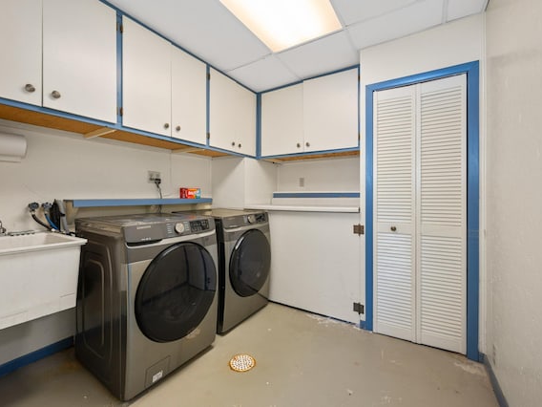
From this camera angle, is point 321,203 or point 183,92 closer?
point 183,92

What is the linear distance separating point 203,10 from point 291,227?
74.1 inches

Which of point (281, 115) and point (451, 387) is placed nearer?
point (451, 387)

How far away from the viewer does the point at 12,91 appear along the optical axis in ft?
3.73

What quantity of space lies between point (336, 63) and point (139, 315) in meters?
2.50

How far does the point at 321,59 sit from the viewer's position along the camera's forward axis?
7.35 feet

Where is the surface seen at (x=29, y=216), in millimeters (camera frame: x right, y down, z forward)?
(-1557, 82, 1512)

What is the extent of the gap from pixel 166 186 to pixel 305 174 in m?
1.58

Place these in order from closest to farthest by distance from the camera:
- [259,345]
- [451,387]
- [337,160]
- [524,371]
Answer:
[524,371], [451,387], [259,345], [337,160]

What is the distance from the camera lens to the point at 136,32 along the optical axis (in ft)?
5.41

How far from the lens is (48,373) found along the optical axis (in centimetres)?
148

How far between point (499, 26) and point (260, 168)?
2.11m

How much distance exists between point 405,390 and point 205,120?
2.39 meters

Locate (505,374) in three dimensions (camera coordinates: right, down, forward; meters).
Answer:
(1.21, 0.89, 1.37)

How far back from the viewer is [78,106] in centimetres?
137

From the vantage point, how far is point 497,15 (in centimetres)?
151

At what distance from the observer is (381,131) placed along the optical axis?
2080 mm

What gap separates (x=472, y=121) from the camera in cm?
179

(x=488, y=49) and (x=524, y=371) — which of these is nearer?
(x=524, y=371)

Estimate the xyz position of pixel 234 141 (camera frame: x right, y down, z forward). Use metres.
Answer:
(-0.39, -0.63, 2.53)

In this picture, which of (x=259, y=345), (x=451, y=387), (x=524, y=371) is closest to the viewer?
(x=524, y=371)

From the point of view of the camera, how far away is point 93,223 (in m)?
1.47

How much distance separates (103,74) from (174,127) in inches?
21.9
